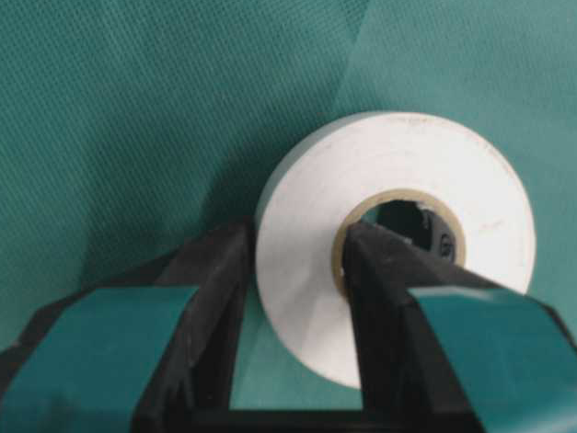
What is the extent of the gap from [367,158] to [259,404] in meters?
0.086

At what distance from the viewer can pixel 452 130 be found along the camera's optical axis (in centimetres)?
14.2

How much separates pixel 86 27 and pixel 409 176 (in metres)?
0.088

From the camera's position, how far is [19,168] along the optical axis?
0.487 feet

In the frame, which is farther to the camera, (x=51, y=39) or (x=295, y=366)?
(x=295, y=366)

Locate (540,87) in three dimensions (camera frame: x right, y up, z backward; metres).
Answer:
(0.076, 0.039, -0.176)

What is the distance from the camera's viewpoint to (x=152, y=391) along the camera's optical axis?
0.072 m

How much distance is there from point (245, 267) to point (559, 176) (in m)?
0.105

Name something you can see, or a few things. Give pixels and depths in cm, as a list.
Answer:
- white roll [425,178]: 14.4 cm

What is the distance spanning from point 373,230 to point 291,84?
0.047 meters

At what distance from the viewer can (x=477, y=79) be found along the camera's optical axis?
0.561 feet

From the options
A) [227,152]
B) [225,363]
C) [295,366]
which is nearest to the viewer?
[225,363]

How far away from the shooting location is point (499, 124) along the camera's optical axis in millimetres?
176

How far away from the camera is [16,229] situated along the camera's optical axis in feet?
0.498

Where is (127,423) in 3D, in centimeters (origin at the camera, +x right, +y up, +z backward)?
(-1.9, -2.4, -6.8)

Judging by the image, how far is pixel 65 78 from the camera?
0.478ft

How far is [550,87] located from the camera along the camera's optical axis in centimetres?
17.7

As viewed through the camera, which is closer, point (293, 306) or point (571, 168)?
point (293, 306)
